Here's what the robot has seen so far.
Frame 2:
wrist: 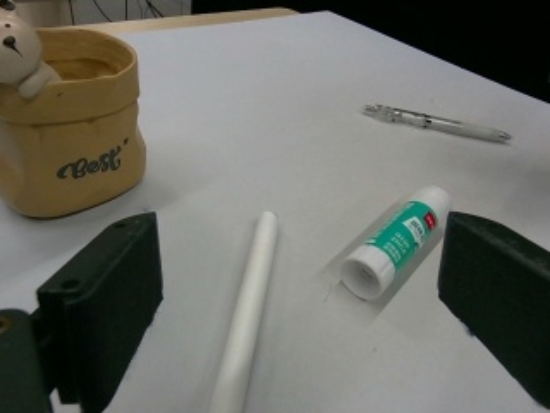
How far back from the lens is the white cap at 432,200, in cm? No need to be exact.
23

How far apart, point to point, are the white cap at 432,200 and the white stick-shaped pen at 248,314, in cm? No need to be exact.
14

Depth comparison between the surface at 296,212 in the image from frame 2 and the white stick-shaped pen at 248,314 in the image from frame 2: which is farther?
surface at 296,212 in the image from frame 2

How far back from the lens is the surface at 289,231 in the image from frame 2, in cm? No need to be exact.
23

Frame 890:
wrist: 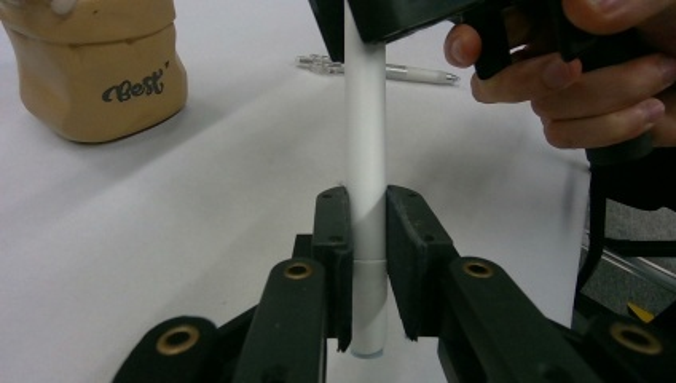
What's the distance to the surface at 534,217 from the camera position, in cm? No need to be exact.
22

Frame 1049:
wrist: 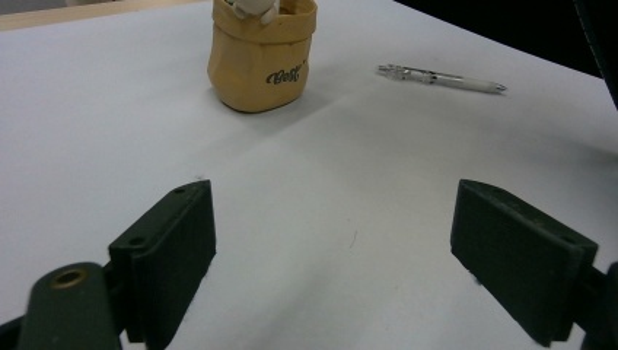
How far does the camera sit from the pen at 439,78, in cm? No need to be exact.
35

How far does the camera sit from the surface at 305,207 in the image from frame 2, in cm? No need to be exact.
25

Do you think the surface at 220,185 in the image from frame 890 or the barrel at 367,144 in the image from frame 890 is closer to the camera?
barrel at 367,144 in the image from frame 890

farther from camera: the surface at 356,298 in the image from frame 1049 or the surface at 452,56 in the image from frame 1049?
surface at 452,56 in the image from frame 1049

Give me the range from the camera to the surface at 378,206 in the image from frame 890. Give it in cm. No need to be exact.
9

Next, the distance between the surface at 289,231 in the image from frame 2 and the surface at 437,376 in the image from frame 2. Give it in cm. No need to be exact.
11

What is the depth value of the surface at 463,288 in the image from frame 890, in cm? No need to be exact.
6

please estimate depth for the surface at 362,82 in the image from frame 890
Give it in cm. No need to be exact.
9

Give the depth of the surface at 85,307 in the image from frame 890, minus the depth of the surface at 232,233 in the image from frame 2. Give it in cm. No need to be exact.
-8

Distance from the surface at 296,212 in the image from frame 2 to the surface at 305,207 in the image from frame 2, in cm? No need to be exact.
1

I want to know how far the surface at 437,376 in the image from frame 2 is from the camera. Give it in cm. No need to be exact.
17

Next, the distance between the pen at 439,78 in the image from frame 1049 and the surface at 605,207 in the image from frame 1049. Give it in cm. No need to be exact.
19

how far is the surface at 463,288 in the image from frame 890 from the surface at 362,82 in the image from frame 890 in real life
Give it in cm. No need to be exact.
5

